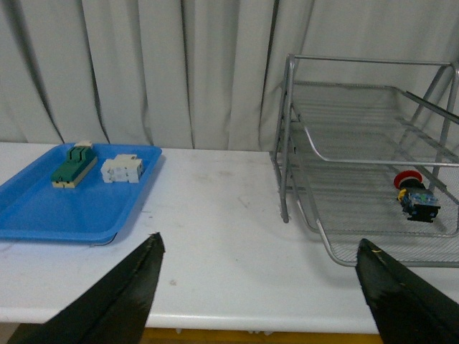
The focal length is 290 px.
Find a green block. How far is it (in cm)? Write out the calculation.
Position in the image: (74, 163)
Endpoints: (56, 187), (91, 146)
Size in the image = √((91 − 56)² + (187 − 146)²) = 54 px
Physical size ≈ 11.8 cm
Depth = focal length × physical size / size in the image = 290 × 11.8 / 54 = 63.4 cm
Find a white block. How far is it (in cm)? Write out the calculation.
Position in the image: (122, 170)
Endpoints: (101, 168), (143, 168)
Size in the image = 143 − 101 = 42 px
Physical size ≈ 8.4 cm
Depth = focal length × physical size / size in the image = 290 × 8.4 / 42 = 58.0 cm
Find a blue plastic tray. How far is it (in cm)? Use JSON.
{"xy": [43, 208], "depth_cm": 52.5}
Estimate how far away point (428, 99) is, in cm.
61.5
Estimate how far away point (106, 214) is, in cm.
51.3
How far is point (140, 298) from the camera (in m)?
0.08
